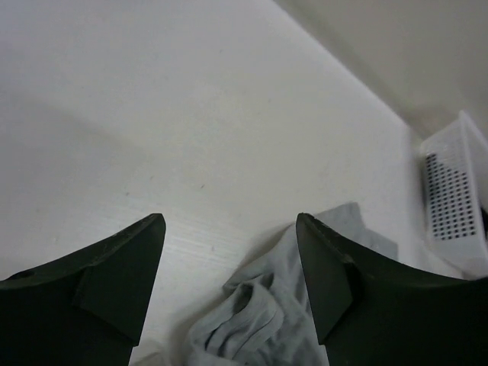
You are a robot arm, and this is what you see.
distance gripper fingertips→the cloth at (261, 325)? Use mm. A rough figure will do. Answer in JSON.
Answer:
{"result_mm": 177}
